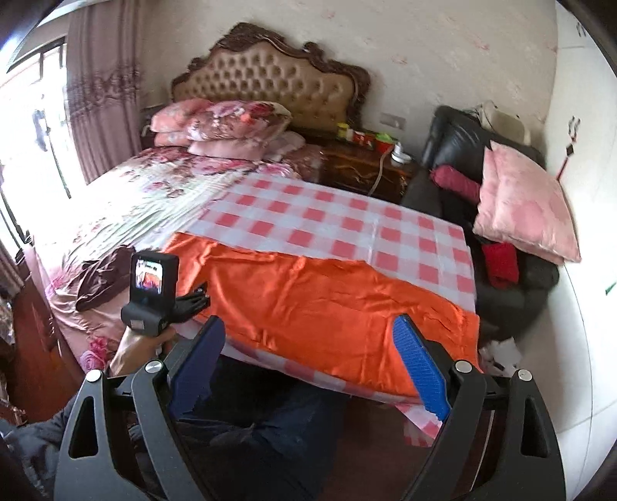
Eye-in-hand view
Measured from the camera, the surface at <289, 309> is 46.7 cm away.
The estimated depth of the surface at <153, 334> from the camera is 27.6 cm.
The straight-line distance between the surface at <131, 164> and the surface at <475, 113> is 267.2 cm.
Looking through the camera, the surface at <475, 113> is about 100.7 cm away.
Checking the surface at <131, 164> against the surface at <434, 407>, the one with less depth is the surface at <434, 407>.
The range from the camera to the surface at <120, 267> is 72.9 cm.
The z-distance from the camera to the surface at <317, 207> is 72.0 cm.
